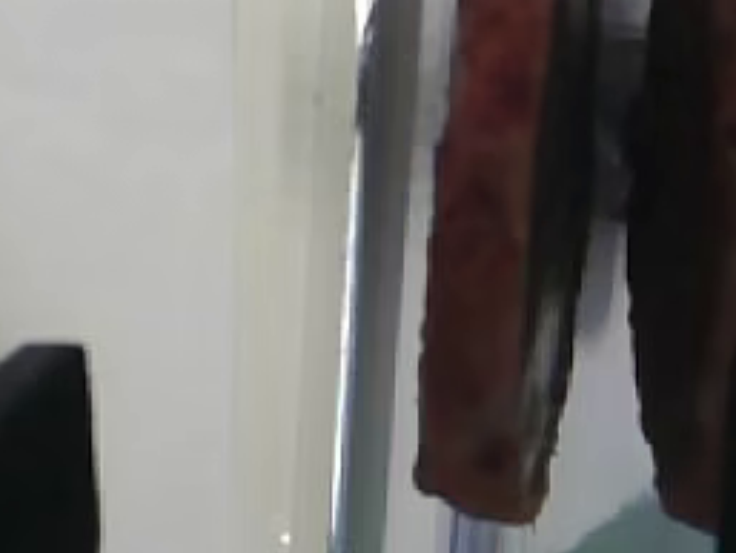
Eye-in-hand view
Q: Camera-to-point (516,199) range?
A: Approx. 6.3 in
Q: Depth reading at point (465,95)?
A: Approx. 6.5 in
Q: From this vantage point, how far off is point (241,339)?
A: Approx. 10.4 in
Q: How far are point (241,339) and point (296,38) from each other?
A: Approx. 2.3 in
Q: What's the z-distance of point (296,38) from the camera?
A: Approx. 9.7 in
Q: Depth-wise, which is further back, point (588,78) or point (531,308)?
A: Point (588,78)
